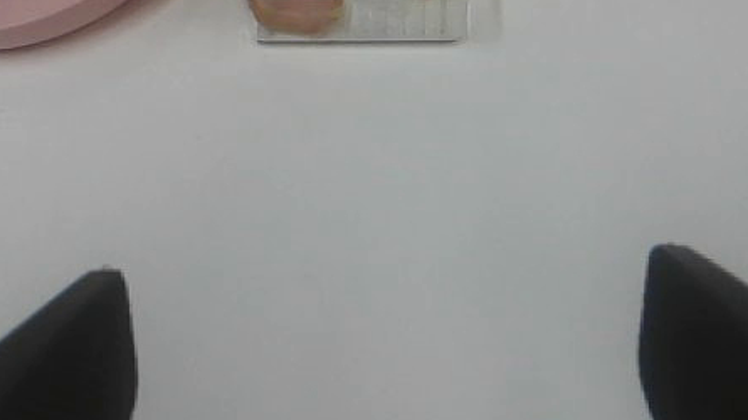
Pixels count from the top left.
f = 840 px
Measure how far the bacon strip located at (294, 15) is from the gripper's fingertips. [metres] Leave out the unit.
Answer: 0.351
